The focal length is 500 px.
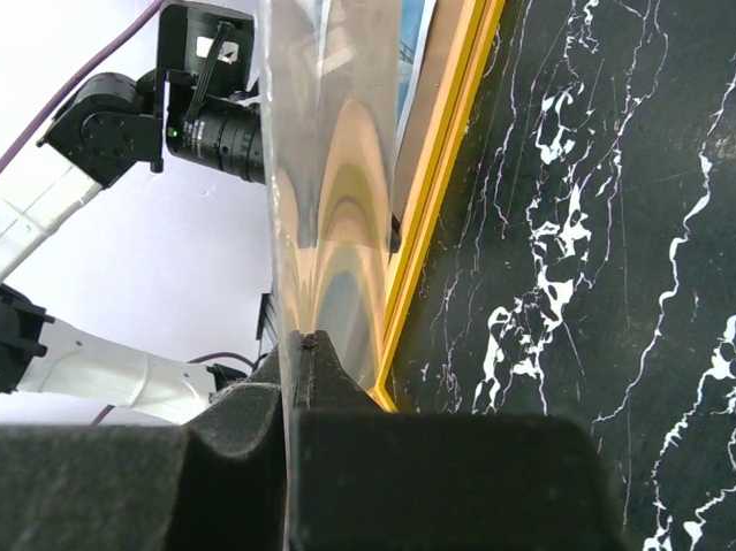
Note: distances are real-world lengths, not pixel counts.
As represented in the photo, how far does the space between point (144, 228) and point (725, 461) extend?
77.1 cm

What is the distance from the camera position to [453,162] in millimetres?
387

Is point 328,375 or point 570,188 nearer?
point 328,375

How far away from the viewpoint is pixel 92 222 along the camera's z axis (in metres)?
0.741

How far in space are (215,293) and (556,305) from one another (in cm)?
68.3

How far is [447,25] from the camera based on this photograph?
39.8 centimetres

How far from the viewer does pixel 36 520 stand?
28mm

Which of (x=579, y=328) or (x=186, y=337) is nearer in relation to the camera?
(x=579, y=328)

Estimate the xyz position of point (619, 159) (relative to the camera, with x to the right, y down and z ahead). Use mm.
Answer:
(125, -58, 259)

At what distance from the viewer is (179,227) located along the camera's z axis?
794 millimetres

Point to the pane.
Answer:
(328,173)

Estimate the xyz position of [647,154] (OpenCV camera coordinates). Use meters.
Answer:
(0.131, -0.057, 0.245)

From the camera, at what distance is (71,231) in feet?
2.406

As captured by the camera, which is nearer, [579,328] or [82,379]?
[579,328]

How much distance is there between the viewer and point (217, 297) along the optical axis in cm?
86.4

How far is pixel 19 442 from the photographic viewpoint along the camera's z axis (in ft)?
0.099

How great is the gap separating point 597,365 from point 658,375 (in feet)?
0.108

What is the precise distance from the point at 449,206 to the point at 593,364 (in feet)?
0.550
